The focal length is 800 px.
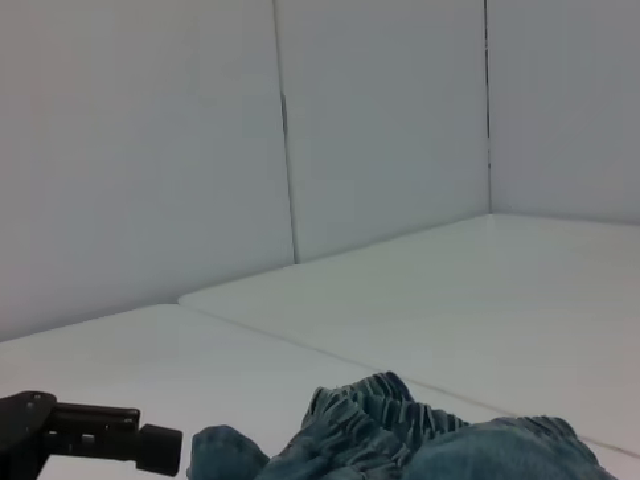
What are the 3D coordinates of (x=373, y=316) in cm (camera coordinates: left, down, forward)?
(-5.4, 7.8, 81.1)

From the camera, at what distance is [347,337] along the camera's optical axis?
753 mm

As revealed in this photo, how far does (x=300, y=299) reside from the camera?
0.892m

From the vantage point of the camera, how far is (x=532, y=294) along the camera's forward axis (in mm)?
848

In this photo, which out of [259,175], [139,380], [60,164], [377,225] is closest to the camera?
[139,380]

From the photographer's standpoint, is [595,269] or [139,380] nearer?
[139,380]

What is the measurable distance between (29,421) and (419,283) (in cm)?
60.1

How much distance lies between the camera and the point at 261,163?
100.7cm

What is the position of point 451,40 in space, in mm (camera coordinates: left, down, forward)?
(-189, -288, 1169)

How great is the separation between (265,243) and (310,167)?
119 millimetres

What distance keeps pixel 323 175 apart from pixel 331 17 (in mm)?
203

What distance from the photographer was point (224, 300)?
0.917m

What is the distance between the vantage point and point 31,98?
0.828m

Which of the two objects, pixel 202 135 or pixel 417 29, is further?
pixel 417 29

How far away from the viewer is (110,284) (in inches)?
35.82

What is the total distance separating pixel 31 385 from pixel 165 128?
35.1 centimetres

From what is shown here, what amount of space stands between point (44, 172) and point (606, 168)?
0.739 m

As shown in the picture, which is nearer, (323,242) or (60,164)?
(60,164)

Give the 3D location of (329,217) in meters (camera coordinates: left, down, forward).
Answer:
(-0.013, -0.031, 1.086)

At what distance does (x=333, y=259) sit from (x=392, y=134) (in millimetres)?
202

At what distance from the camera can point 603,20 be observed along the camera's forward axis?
3.527ft

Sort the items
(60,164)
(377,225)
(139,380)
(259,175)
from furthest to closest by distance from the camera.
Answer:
1. (377,225)
2. (259,175)
3. (60,164)
4. (139,380)

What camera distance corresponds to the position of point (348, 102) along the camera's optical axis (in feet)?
3.526
